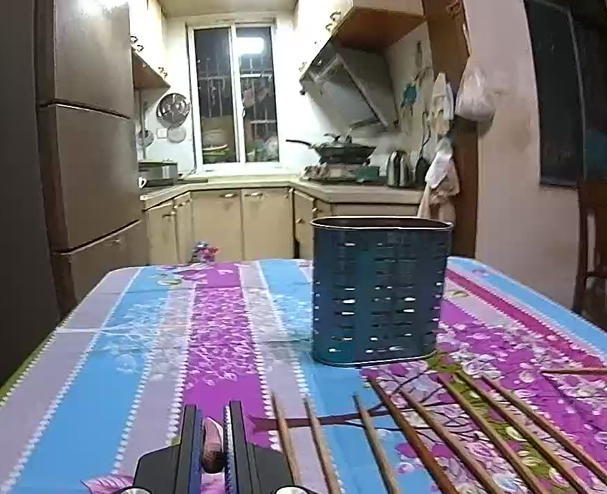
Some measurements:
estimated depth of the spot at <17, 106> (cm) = 79
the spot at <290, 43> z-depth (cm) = 359
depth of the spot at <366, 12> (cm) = 183
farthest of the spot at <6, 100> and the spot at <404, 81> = spot at <404, 81>
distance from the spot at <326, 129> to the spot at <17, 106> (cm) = 305
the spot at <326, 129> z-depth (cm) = 363
